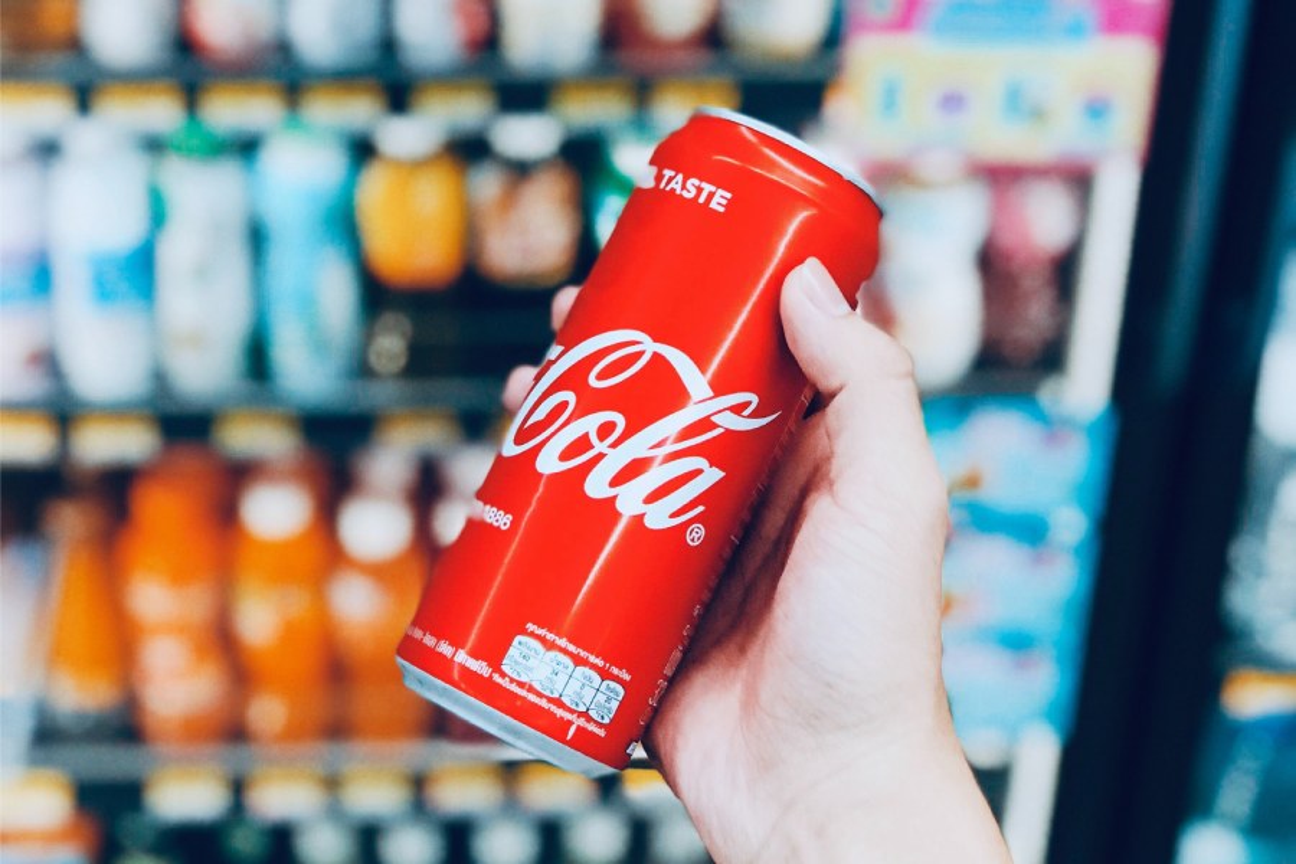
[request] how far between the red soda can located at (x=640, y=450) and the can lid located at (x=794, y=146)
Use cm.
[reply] about 7.7 cm
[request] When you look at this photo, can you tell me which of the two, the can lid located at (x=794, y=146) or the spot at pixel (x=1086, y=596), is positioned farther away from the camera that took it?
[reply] the spot at pixel (x=1086, y=596)
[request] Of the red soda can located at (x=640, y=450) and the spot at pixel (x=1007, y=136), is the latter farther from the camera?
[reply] yes
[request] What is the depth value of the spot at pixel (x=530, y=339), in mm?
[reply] about 538 mm
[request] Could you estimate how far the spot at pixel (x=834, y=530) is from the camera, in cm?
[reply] about 41.2 cm
